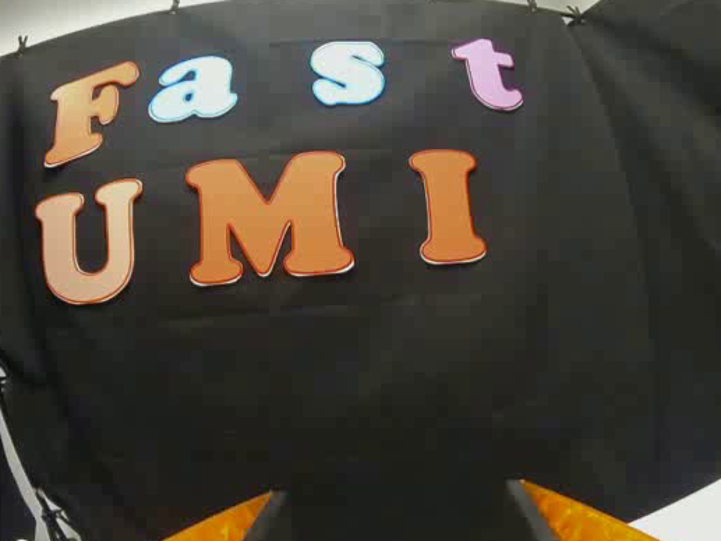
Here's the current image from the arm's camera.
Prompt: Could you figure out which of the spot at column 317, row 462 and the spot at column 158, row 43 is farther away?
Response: the spot at column 158, row 43

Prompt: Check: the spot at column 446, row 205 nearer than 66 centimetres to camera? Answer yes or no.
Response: no

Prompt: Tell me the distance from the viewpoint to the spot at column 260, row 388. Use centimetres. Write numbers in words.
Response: one hundred seven centimetres

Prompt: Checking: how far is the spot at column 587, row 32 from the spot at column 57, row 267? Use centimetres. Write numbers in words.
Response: one hundred eighty-nine centimetres

